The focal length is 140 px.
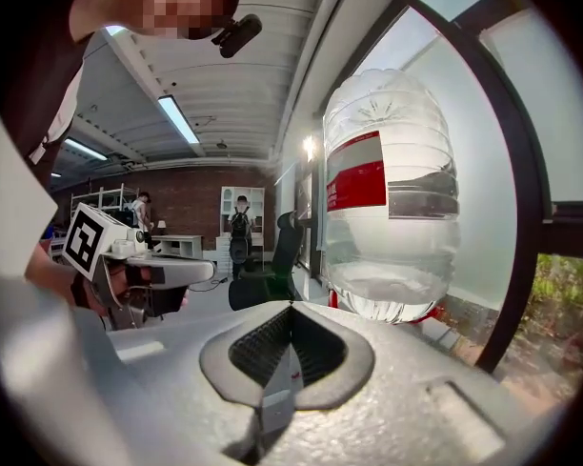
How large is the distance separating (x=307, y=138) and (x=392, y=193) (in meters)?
2.64

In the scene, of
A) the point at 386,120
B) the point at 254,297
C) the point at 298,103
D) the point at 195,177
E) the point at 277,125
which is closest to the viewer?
the point at 386,120

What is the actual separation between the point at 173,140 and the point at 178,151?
55.8 cm

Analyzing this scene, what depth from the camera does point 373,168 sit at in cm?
15.8

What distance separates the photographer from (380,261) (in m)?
0.16

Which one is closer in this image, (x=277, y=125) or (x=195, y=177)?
(x=277, y=125)

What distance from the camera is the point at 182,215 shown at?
10.181 feet

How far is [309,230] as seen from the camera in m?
2.00

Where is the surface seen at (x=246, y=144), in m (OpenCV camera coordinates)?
(-1.042, -2.026, 2.946)

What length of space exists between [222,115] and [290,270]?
8.762ft

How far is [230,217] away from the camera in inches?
127.83

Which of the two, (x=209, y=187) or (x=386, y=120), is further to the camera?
(x=209, y=187)

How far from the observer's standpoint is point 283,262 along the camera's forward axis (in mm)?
1207

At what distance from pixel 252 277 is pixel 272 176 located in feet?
9.88

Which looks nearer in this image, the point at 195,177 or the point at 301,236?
the point at 301,236

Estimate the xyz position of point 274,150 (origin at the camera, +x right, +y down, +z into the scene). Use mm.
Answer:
(-381, -1861, 2986)

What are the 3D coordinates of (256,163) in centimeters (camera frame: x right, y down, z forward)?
(-82.6, -164.4, 319.3)

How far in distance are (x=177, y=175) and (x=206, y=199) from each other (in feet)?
3.48

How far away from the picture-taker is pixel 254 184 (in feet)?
10.97

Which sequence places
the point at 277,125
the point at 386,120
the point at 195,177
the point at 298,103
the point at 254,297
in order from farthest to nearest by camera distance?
the point at 195,177
the point at 277,125
the point at 298,103
the point at 254,297
the point at 386,120

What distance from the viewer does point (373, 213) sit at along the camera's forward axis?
0.16 m

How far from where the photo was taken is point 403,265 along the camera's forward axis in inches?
5.74

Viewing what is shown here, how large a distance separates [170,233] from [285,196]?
3.04 m
